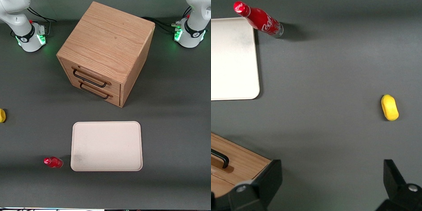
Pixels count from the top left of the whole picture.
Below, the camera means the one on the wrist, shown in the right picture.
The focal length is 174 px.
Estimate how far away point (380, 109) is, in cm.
58.1
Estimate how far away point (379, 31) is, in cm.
55.5
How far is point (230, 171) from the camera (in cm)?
49.3
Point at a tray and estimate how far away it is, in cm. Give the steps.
Position in the image: (225, 59)
Edge pixels: (225, 18), (228, 99)
Size in pixels = √((228 - 225)² + (99 - 18)²) = 81 px
Actual size ≈ 27.2 cm
Depth = focal length × actual size / size in pixels = 174 × 27.2 / 81 = 58.4 cm
